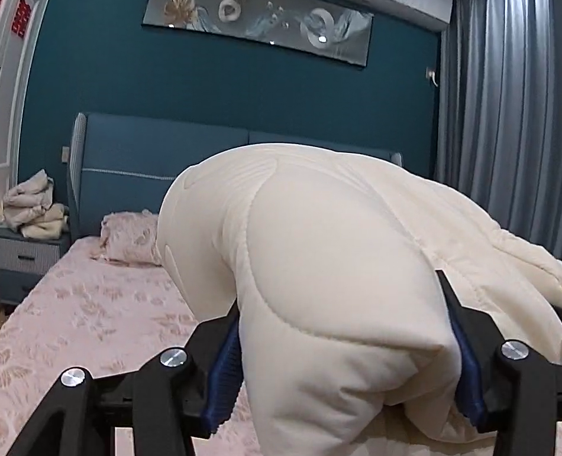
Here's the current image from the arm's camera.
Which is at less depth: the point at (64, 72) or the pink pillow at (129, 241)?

Going with the pink pillow at (129, 241).

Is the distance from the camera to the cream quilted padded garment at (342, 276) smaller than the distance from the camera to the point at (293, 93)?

Yes

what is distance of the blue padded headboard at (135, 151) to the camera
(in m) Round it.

The camera is 1.7 m from the blue padded headboard at (135, 151).

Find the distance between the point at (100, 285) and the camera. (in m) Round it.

1.1 m.

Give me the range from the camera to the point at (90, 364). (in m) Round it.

The point at (90, 364) sits about 0.7 m away.

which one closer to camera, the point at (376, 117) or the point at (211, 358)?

The point at (211, 358), I think.

